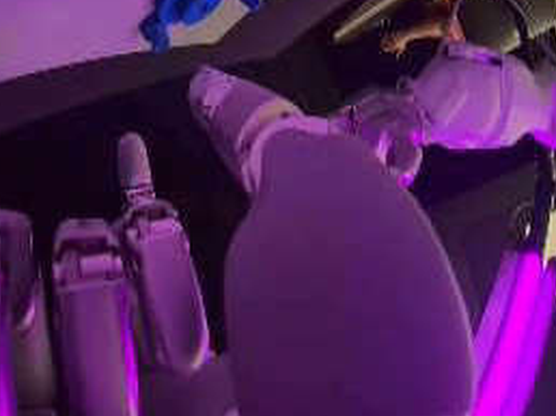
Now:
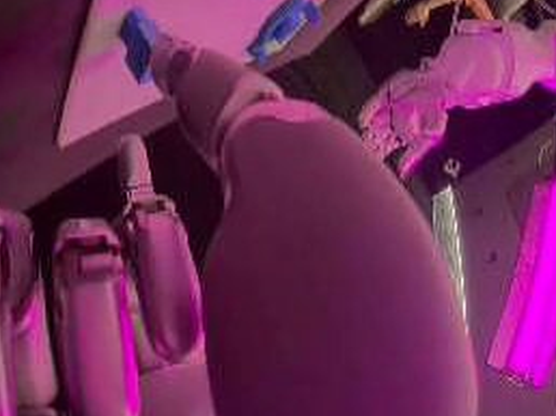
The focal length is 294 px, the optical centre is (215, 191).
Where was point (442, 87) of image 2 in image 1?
[421, 117]
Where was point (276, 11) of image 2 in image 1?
out of view
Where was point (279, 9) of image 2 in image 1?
out of view
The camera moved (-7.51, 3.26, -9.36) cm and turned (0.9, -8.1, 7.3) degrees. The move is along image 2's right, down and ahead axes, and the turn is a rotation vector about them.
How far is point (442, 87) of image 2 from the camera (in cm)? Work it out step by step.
In image 1: (421, 117)
Lens distortion: too large to triangulate
Estimated depth ≈ 33.0 cm
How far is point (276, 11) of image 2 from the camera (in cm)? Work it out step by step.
In image 1: out of view, so can't triangulate
Estimated depth ≈ 27.2 cm
